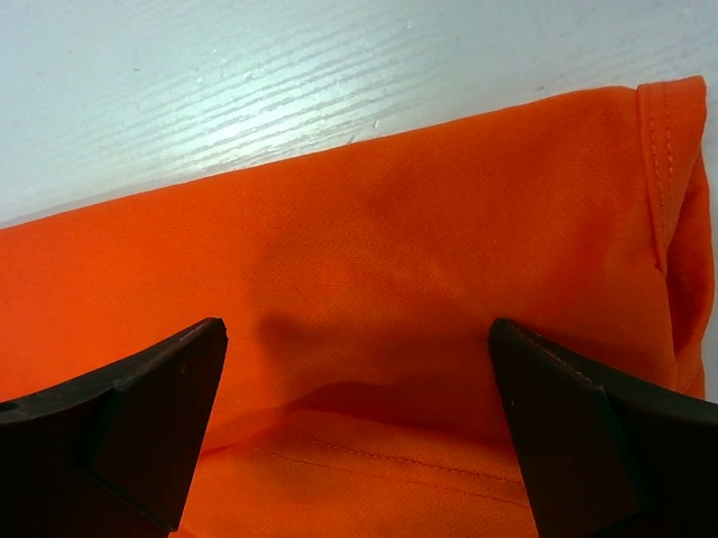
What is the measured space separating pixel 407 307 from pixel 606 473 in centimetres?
7.0

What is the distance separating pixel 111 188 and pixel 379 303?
128 millimetres

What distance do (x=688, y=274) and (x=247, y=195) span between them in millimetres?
136

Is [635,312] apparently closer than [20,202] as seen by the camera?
Yes

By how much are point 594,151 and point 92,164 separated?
188 millimetres

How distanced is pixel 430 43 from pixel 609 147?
0.210ft

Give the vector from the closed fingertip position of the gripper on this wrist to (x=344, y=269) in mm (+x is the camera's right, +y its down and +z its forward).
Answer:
(-3, -20, -8)

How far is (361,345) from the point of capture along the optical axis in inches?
5.61

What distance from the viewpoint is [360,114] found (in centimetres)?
15.1

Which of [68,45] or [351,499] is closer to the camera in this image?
[351,499]

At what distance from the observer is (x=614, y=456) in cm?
7.5

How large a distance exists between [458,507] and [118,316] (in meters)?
0.15

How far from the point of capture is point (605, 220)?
119 millimetres

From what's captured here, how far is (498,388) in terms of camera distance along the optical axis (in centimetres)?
13.7

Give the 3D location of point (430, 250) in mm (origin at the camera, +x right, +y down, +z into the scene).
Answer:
(23, -5, 134)

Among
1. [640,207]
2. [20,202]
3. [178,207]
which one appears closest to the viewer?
[640,207]

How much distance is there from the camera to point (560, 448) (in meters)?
0.10

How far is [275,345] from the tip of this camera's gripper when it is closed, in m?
0.03

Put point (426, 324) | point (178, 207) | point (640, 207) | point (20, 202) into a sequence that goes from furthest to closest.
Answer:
1. point (20, 202)
2. point (178, 207)
3. point (426, 324)
4. point (640, 207)

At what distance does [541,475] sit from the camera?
0.350ft

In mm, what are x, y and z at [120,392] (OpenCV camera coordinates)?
(-46, 25, 86)

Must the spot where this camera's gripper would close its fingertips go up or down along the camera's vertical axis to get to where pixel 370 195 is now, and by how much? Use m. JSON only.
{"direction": "up", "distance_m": 0.043}

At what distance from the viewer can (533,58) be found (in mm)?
134

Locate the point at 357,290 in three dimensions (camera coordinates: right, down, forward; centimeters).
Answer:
(0.1, 0.7, 14.0)

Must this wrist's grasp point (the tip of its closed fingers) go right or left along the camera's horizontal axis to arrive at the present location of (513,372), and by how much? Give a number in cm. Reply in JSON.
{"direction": "right", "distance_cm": 4.5}

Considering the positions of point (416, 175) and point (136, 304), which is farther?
point (136, 304)

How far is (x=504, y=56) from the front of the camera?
0.14 meters
